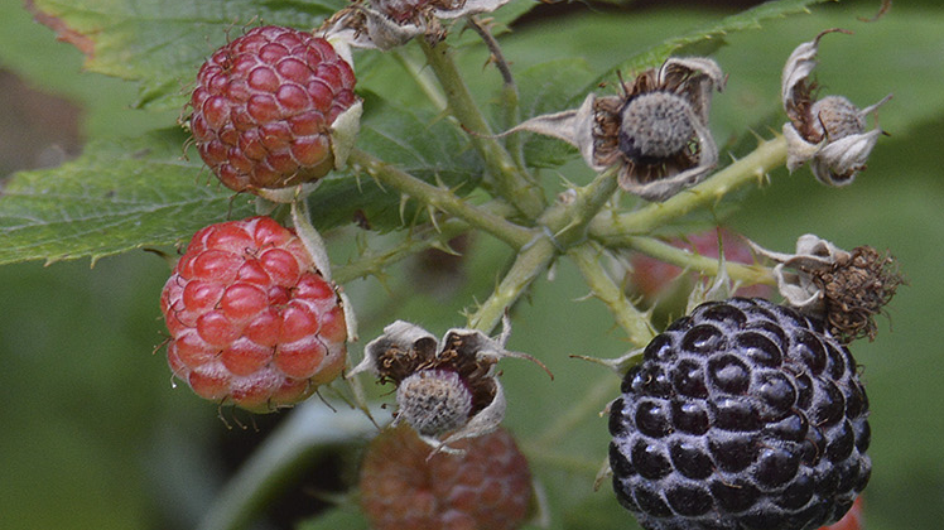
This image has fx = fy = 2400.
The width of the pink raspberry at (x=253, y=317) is 1.0 centimetres.
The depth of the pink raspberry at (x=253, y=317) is 12.5 centimetres.
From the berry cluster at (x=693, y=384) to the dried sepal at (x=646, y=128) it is 1.4 centimetres.
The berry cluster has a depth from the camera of 12.6 centimetres.
